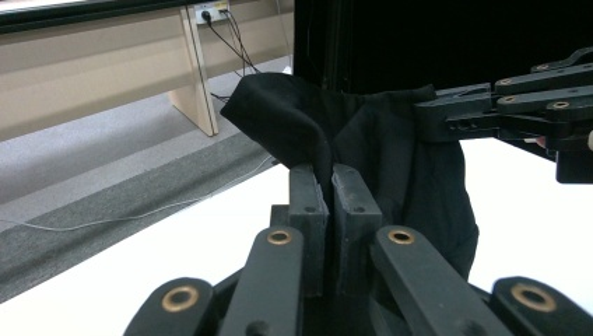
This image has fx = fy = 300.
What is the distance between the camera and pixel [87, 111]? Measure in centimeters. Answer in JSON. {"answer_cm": 125.3}
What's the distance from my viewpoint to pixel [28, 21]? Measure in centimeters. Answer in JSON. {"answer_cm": 69.6}
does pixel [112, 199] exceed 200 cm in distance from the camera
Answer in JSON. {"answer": false}
